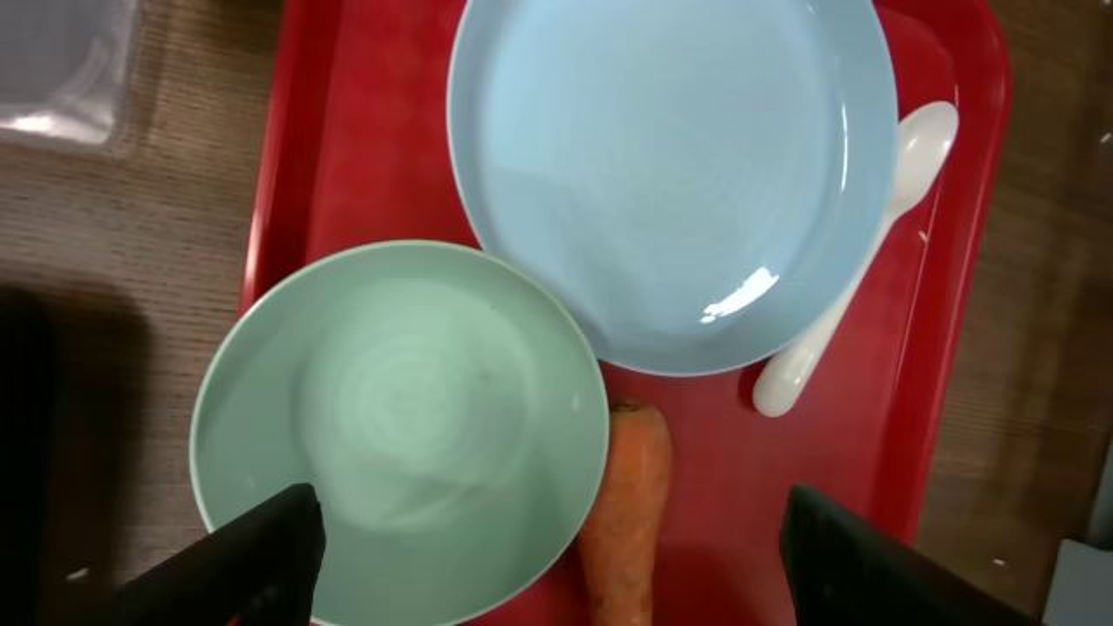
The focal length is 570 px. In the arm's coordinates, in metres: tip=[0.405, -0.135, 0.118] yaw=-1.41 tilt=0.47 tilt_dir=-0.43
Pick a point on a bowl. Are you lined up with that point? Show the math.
Bowl: pixel (404, 392)
Going straight down, the gripper lands at: (465, 381)
Offset right in the picture ≈ -0.023 m
Offset up in the picture ≈ -0.003 m
Picture right, in the arm's axes = (cos(yaw), sin(yaw)) = (cos(-1.41), sin(-1.41)) = (0.160, -0.987)
Picture up, in the arm's axes = (-sin(yaw), cos(yaw)) = (0.987, 0.160)
Move = offset right × picture right + offset up × picture up = -0.023 × (0.160, -0.987) + (-0.003) × (0.987, 0.160) = (-0.007, 0.022) m
Target = tip + move = (0.405, -0.135) + (-0.007, 0.022) = (0.398, -0.113) m
Distance to move = √((-0.007)² + 0.022²) = 0.023 m
Lined up (within 0.02 m)? 0.023 ≥ 0.02, so no
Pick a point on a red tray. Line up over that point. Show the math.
Red tray: pixel (357, 188)
Going straight down, the gripper lands at: (465, 381)
Offset right in the picture ≈ -0.038 m
Offset up in the picture ≈ 0.069 m
Picture right, in the arm's axes = (cos(yaw), sin(yaw)) = (cos(-1.41), sin(-1.41)) = (0.160, -0.987)
Picture up, in the arm's axes = (-sin(yaw), cos(yaw)) = (0.987, 0.160)
Move = offset right × picture right + offset up × picture up = -0.038 × (0.160, -0.987) + 0.069 × (0.987, 0.160) = (0.062, 0.049) m
Target = tip + move = (0.405, -0.135) + (0.062, 0.049) = (0.467, -0.086) m
Distance to move = √(0.062² + 0.049²) = 0.079 m
Lined up before moving (within 0.02 m)? 0.079 ≥ 0.02, so no
